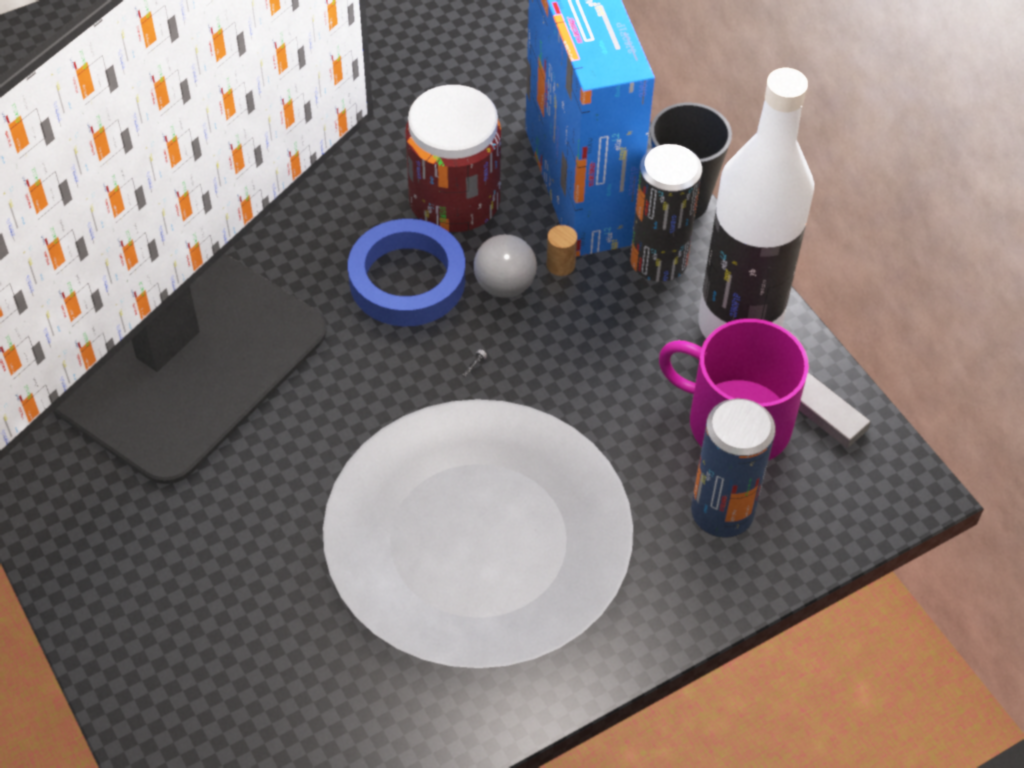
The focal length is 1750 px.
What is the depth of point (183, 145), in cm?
136.8
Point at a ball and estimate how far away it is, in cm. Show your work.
Pixel: (505, 266)
Edge pixels: (505, 235), (505, 297)
Span in pixels = 297 − 235 = 62 px
Physical span ≈ 5.5 cm
Depth = focal length × physical span / span in pixels = 1750 × 5.5 / 62 = 155.2 cm
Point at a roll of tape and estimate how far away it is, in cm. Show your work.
Pixel: (412, 305)
Edge pixels: (348, 272), (464, 272)
Span in pixels = 464 − 348 = 116 px
Physical span ≈ 10.5 cm
Depth = focal length × physical span / span in pixels = 1750 × 10.5 / 116 = 158.4 cm
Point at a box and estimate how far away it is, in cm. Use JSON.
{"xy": [588, 115], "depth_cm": 147.1}
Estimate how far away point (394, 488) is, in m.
1.467
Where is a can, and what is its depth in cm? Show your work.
Pixel: (665, 212)
Edge pixels: (636, 209), (694, 217)
Span in pixels = √((694 − 636)² + (217 − 209)²) = 59 px
Physical span ≈ 5.1 cm
Depth = focal length × physical span / span in pixels = 1750 × 5.1 / 59 = 151.3 cm
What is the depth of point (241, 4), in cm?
133.6
